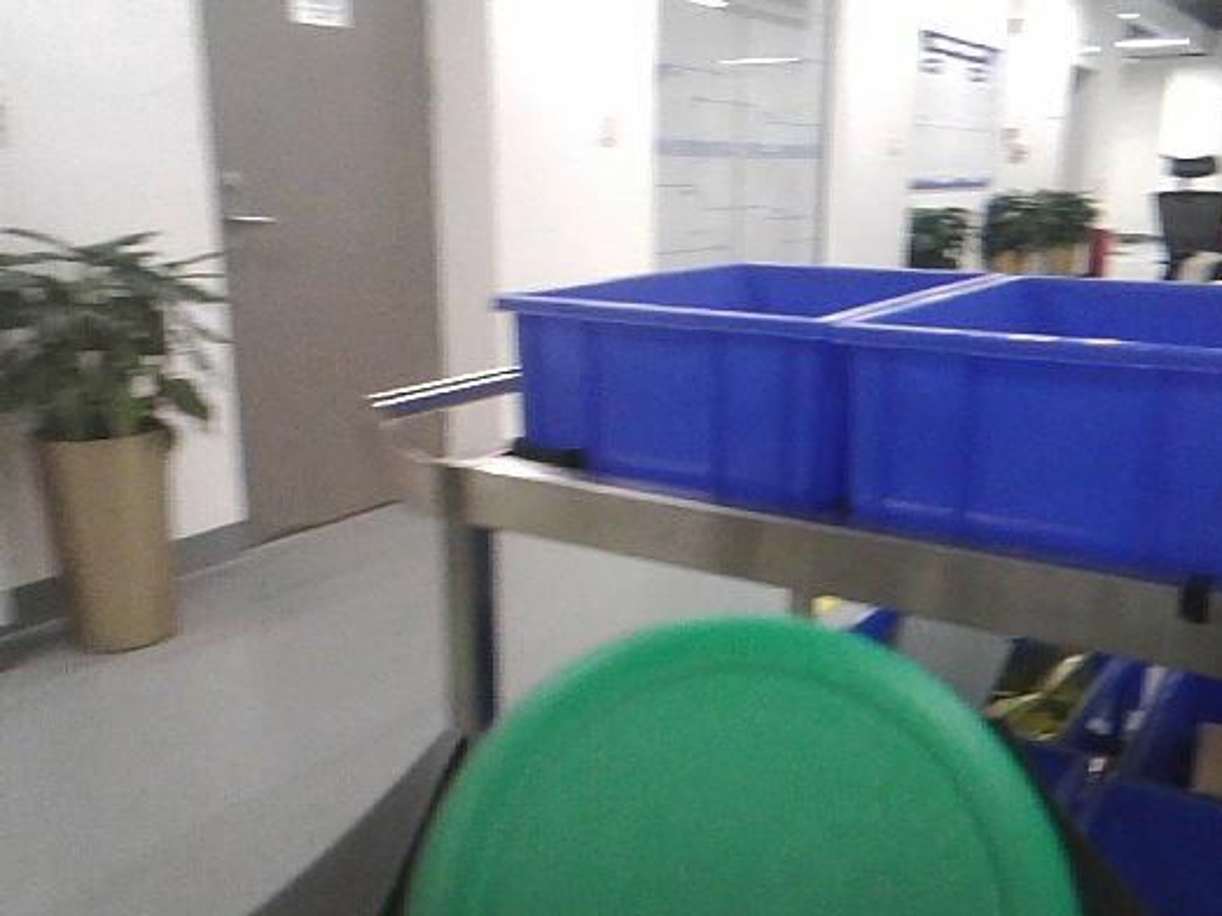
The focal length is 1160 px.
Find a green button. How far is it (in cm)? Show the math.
Pixel: (744, 863)
Opposite edges: (414, 869), (1068, 869)
Span in the image = 1068 - 414 = 654 px
Real span ~ 4.7 cm
Depth = focal length * real span / span in the image = 1160 * 4.7 / 654 = 8.3 cm
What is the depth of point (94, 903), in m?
1.988
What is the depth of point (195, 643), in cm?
309.7
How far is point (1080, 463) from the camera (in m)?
0.834
